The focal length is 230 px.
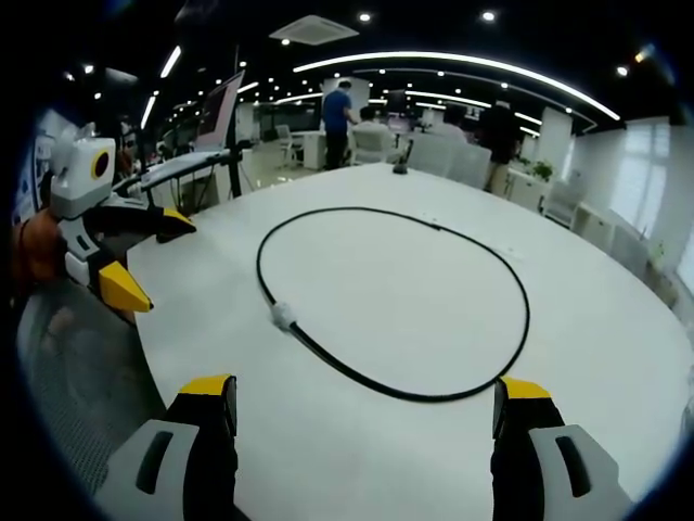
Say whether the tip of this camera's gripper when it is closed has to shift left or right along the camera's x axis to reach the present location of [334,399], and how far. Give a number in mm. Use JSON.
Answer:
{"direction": "left", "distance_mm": 24}

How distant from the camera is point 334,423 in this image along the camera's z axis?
16.4cm

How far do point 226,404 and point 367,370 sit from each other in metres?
0.163

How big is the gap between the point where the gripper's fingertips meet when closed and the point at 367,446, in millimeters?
85

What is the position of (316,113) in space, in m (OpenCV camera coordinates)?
(-1.062, -4.102, 4.902)

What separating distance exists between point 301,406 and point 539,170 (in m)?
3.882

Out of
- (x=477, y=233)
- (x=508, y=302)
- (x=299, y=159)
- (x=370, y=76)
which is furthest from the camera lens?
(x=370, y=76)

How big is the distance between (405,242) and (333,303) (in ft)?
0.681

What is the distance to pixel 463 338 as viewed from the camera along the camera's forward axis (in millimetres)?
247

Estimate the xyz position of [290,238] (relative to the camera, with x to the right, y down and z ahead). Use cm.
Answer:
(-12.4, -6.1, 41.1)

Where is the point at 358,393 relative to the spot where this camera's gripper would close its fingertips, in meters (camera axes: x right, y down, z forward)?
(-0.003, 0.051, 0.065)

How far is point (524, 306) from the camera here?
0.294m

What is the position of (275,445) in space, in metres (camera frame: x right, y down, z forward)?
(-0.066, 0.143, 0.140)

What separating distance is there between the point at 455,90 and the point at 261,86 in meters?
4.861

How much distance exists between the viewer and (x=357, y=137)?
8.138 ft

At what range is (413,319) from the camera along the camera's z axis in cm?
27.0

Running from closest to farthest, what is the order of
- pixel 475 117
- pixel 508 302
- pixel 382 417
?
pixel 382 417 → pixel 508 302 → pixel 475 117

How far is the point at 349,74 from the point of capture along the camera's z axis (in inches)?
165.50

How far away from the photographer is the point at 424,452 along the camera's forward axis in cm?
14.2

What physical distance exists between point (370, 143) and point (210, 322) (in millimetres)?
2761

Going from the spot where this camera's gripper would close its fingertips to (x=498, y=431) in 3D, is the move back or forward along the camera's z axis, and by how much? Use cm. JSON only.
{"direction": "back", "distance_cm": 6.2}

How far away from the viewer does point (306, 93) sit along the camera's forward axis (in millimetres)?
4597

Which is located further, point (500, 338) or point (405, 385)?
point (500, 338)

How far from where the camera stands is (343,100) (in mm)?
2546

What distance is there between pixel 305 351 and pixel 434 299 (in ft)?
0.602

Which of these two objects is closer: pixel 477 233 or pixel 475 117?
pixel 477 233
